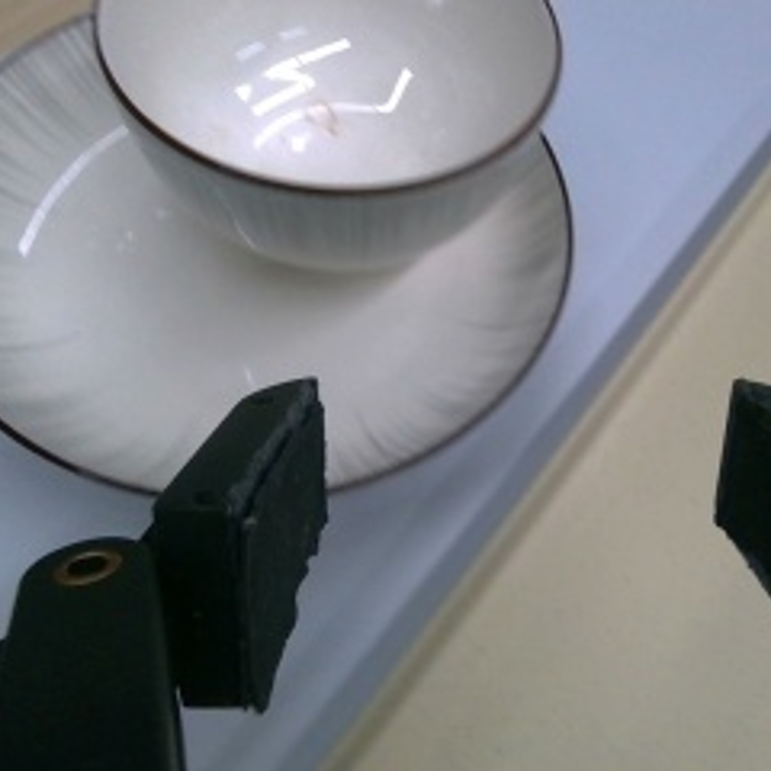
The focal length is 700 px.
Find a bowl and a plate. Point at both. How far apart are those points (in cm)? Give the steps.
Bowl: at (332, 120), depth ~ 22.3 cm
Plate: at (110, 322), depth ~ 20.2 cm
Gap in the image plane ~ 9.0 cm
Depth gap = 22.3 - 20.2 = 2.1 cm
Straight-line distance = sqrt(gap in the image plane**2 + depth gap**2) = sqrt(9.0**2 + 2.1**2) = 9.2 cm
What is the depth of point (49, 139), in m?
0.215
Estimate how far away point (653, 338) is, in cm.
22.0
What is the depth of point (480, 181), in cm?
16.6
